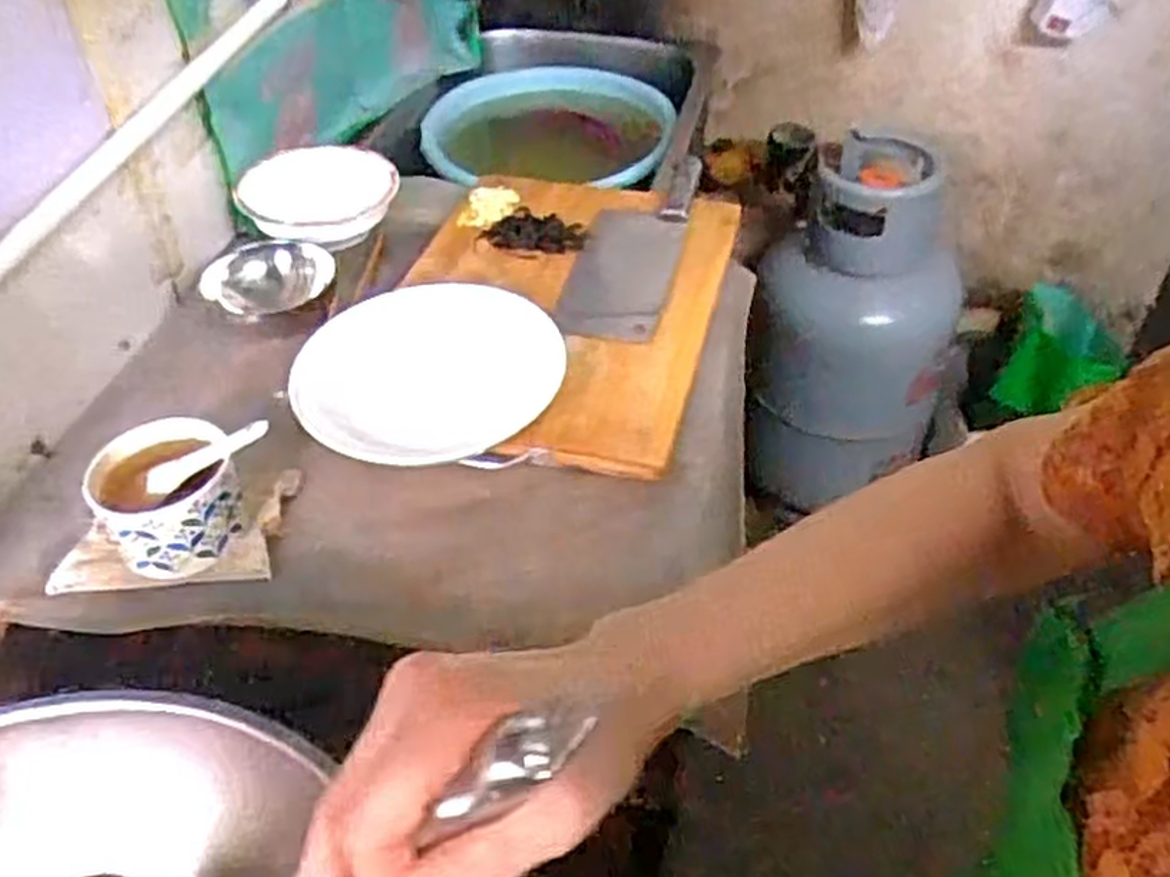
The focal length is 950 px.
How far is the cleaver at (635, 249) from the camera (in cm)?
89.3
